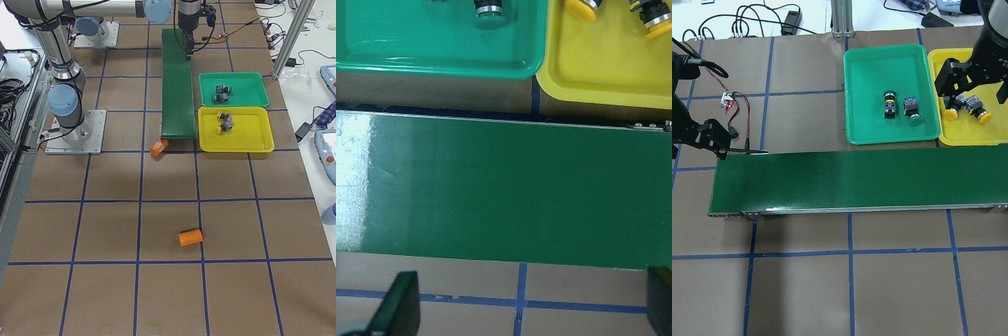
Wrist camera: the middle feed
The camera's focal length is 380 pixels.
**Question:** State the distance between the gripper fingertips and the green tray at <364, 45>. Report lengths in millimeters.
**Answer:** Distance is 362 mm.

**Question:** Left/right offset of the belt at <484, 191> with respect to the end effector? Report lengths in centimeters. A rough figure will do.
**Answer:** Estimate: 3 cm to the left.

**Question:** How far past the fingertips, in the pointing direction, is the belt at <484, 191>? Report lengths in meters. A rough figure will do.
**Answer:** 0.23 m from the fingertips.

